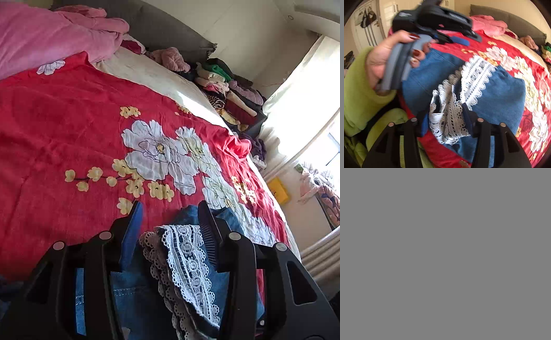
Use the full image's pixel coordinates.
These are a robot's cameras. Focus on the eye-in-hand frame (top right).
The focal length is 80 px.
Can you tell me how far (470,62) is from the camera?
0.176 meters

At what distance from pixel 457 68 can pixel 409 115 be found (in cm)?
16.2

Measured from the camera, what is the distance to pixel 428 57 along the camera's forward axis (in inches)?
7.87

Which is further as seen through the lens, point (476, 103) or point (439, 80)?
point (439, 80)

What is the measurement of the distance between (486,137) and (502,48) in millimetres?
413

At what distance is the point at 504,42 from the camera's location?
14.70 inches

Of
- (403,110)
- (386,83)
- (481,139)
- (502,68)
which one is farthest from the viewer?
(502,68)

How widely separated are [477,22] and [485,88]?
0.670 metres

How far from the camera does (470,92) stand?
143 mm

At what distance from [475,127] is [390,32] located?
0.676m

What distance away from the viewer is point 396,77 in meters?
0.105

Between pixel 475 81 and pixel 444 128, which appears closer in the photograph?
pixel 444 128

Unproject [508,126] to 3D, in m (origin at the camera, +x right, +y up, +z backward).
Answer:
(0.112, -0.074, -0.096)

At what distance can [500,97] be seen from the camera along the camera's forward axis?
0.429 ft

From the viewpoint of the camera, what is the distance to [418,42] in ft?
0.356

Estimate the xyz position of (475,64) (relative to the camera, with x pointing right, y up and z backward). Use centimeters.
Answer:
(6.7, 4.9, -17.2)

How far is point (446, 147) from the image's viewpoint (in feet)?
0.352
